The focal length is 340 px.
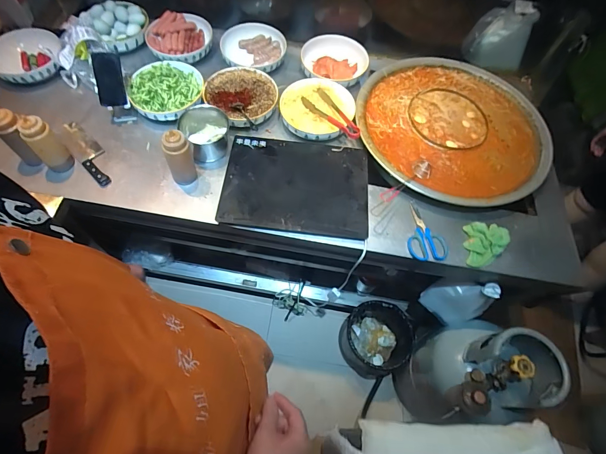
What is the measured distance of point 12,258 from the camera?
0.738ft

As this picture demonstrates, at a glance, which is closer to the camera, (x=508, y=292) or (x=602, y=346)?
(x=508, y=292)

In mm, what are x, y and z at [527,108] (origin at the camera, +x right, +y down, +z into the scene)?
(716, -381, 1124)

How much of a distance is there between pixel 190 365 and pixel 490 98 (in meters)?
1.22

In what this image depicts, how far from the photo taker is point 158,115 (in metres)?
0.97

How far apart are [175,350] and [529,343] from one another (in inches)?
41.43

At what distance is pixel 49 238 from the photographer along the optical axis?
0.892 feet

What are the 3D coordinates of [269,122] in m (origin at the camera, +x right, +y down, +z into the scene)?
(-0.105, -0.319, 1.021)

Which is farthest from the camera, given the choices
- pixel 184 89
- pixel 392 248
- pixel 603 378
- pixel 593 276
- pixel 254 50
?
pixel 603 378

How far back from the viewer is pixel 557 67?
1186mm

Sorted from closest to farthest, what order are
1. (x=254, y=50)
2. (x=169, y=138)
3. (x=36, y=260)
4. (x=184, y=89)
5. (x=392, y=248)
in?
(x=36, y=260) < (x=169, y=138) < (x=392, y=248) < (x=184, y=89) < (x=254, y=50)

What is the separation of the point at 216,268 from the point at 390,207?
800mm

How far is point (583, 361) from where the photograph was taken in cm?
165.9

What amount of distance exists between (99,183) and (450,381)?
3.962 ft

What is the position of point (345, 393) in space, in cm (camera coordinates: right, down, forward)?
(17.2, 68.9, 146.6)

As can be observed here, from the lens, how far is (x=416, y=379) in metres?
1.29

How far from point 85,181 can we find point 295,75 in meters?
0.76

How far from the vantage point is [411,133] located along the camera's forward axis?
1050 mm

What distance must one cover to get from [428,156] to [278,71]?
1.886 ft

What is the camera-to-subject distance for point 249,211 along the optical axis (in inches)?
35.10

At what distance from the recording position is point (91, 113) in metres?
1.01

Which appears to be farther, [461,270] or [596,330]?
[596,330]

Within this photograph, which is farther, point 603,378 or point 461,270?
point 603,378
